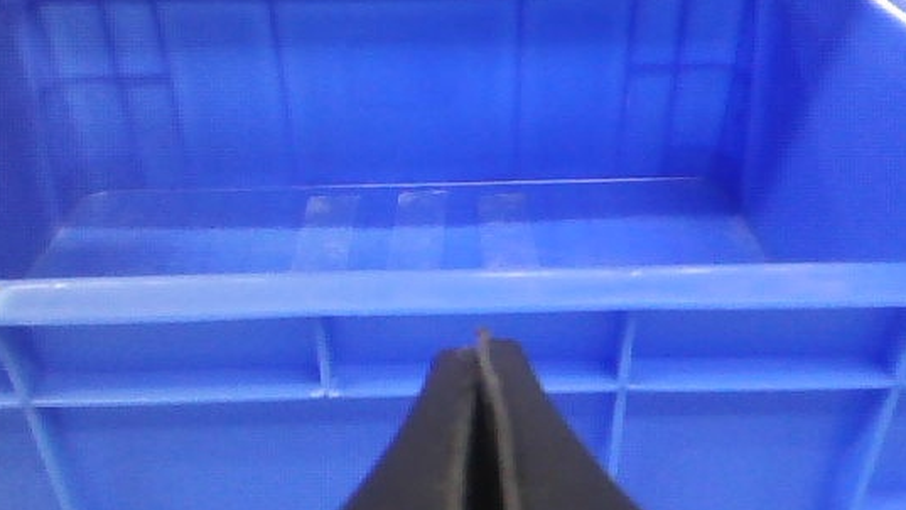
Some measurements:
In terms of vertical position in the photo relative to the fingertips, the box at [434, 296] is further up.
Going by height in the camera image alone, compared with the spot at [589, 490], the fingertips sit higher.
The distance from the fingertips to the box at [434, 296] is 2.5 inches.
